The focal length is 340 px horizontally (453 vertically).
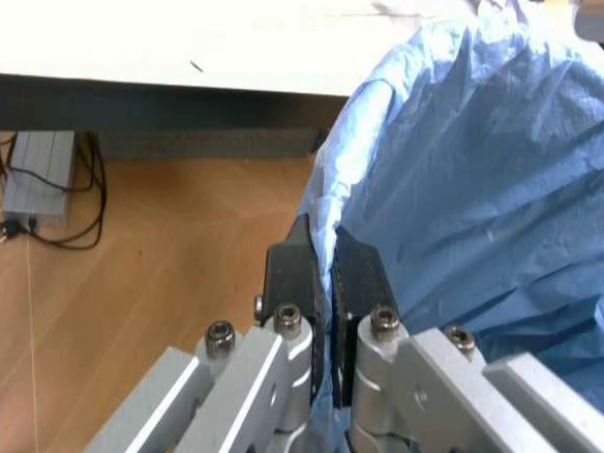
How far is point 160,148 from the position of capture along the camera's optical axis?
1.057 metres

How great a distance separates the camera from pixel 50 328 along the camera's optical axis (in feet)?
2.478

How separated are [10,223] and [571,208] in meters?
1.070

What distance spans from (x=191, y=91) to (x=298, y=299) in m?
0.165

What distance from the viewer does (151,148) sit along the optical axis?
104.0cm

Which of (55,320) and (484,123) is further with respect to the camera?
(55,320)

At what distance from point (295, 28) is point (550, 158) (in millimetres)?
203

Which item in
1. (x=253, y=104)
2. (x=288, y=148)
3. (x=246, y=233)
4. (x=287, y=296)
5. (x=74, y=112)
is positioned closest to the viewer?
(x=287, y=296)

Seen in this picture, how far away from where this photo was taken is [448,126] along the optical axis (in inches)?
6.69

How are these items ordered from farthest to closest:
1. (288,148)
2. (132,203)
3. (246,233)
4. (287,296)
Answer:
(288,148) → (246,233) → (132,203) → (287,296)

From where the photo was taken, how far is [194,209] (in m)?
1.059

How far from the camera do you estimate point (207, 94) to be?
8.85 inches

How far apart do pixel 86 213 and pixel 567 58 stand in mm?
1043

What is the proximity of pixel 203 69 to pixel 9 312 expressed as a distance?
829 mm

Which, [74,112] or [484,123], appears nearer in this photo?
[484,123]

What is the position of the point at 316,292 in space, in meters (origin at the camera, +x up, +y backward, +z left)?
(-0.014, -0.097, -0.004)

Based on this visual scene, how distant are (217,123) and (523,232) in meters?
0.210

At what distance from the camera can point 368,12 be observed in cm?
36.3

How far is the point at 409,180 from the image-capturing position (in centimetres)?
18.4

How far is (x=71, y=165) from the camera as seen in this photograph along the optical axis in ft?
2.987

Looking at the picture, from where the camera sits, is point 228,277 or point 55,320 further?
point 228,277

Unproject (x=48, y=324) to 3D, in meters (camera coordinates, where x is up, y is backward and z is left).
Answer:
(-0.173, -0.757, 0.602)

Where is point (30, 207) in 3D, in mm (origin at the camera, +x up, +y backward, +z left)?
(37, -815, 691)
